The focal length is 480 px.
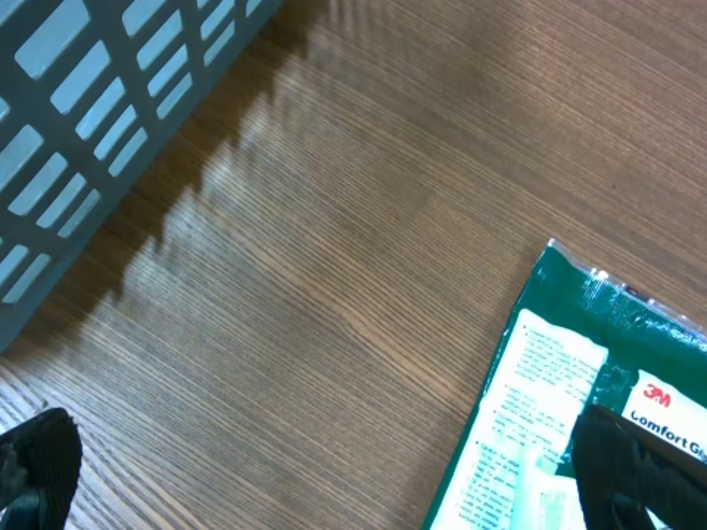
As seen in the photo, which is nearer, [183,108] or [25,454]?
[25,454]

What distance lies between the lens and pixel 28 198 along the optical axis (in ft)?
0.56

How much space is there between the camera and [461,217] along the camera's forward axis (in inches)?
11.49

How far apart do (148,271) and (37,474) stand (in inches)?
7.97

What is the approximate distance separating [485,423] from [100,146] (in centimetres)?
22.9

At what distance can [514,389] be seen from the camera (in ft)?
0.85

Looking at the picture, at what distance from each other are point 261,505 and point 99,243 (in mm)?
169

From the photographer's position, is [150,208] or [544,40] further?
[544,40]

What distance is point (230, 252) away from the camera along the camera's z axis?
0.27 m

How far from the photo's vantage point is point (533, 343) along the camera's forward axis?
0.27 m

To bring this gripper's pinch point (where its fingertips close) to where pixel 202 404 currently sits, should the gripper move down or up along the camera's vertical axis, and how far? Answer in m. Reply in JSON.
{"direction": "down", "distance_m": 0.041}

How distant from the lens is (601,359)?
0.883 feet

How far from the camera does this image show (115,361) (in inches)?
9.90

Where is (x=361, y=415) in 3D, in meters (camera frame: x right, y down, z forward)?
(0.004, 0.082, 0.261)

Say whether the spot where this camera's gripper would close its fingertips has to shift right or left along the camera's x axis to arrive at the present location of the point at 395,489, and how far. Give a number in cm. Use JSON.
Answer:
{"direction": "right", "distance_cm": 2.8}

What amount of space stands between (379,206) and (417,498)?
0.536 feet

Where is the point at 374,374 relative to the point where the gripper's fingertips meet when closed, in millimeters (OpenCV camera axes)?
(17, 27, 171)

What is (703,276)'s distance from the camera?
0.30m

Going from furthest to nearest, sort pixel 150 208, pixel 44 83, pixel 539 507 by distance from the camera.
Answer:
pixel 150 208
pixel 539 507
pixel 44 83

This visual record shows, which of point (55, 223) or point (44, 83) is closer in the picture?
point (44, 83)

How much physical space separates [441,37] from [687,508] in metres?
0.31

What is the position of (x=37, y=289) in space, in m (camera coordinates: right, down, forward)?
(-0.155, 0.012, 0.226)

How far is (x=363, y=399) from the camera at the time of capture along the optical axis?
262 millimetres

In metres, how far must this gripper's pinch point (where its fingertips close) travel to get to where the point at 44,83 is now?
0.14

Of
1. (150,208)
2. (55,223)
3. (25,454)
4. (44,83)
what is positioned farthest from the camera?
(150,208)

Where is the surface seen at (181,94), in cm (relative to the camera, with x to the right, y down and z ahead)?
(-8.8, -8.7, 24.0)

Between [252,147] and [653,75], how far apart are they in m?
0.27
